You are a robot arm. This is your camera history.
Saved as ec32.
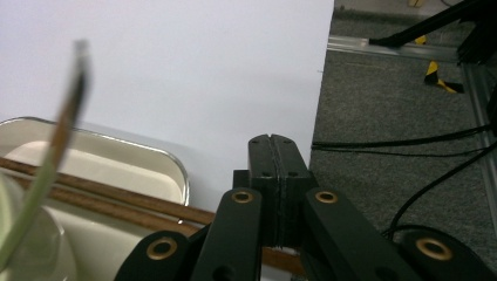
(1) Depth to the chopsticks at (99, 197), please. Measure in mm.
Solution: About 140 mm from the camera.
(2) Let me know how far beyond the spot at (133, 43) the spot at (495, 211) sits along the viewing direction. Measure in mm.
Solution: The spot at (495, 211) is 517 mm farther back.
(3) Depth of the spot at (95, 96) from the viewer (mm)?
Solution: That's 192 mm.
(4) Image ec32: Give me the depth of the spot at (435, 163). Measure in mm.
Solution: The camera is 833 mm from the spot at (435, 163).
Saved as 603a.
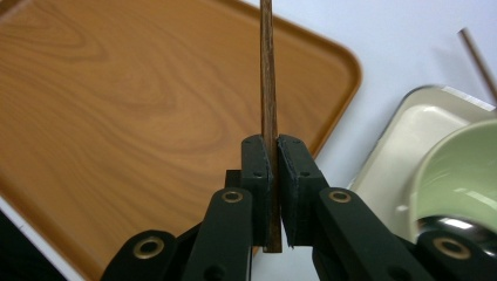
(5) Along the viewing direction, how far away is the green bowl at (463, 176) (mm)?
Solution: The camera is 164 mm from the green bowl at (463, 176).
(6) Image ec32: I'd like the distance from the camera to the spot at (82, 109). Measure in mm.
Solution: It's roughly 186 mm from the lens.
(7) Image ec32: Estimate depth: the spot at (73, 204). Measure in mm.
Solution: Looks like 141 mm.
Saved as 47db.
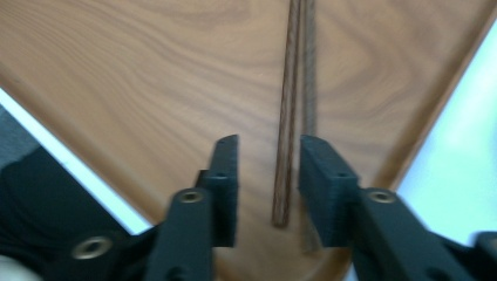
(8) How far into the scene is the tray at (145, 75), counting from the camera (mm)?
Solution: Approximately 169 mm.
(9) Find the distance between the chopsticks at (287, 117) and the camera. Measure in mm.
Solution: I'd estimate 143 mm.
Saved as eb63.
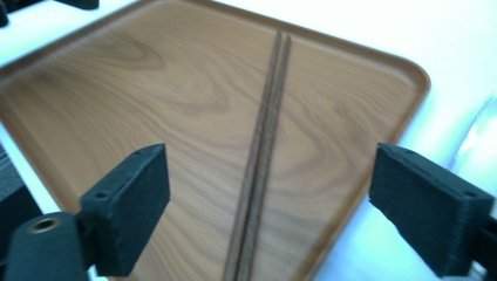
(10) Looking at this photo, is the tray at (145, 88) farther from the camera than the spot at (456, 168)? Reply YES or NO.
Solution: YES.
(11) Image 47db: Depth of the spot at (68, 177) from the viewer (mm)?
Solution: It's roughly 157 mm from the lens.
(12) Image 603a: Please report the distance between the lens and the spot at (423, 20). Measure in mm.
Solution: I'd say 244 mm.
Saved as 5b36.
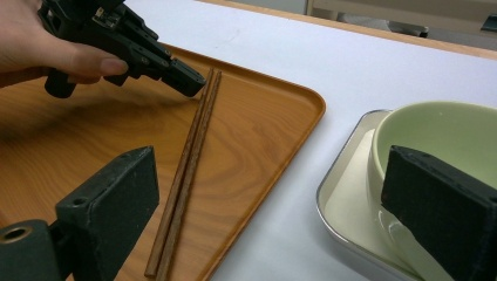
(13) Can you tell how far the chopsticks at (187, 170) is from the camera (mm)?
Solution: The depth is 209 mm.
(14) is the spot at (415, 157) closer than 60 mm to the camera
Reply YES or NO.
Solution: NO.
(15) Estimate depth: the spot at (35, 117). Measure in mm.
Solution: Roughly 265 mm.
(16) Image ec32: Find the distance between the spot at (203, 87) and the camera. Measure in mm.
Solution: Maybe 189 mm.
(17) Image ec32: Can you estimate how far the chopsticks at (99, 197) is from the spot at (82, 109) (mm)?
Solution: My estimate is 82 mm.
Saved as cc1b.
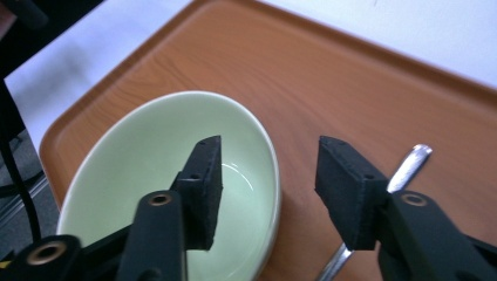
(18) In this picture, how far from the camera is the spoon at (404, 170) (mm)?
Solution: It's roughly 153 mm from the lens.
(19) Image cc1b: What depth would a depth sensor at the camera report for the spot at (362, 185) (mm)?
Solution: Approximately 71 mm.
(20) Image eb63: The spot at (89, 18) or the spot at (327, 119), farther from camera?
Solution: The spot at (89, 18), by depth.
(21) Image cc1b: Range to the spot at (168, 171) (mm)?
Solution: It's roughly 186 mm from the lens.
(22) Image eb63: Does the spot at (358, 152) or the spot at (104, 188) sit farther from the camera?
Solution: the spot at (358, 152)
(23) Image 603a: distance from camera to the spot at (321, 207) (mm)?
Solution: Its depth is about 69 mm.
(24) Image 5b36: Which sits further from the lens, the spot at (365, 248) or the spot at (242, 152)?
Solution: The spot at (242, 152).
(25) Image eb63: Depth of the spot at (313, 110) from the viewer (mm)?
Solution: 207 mm or so.
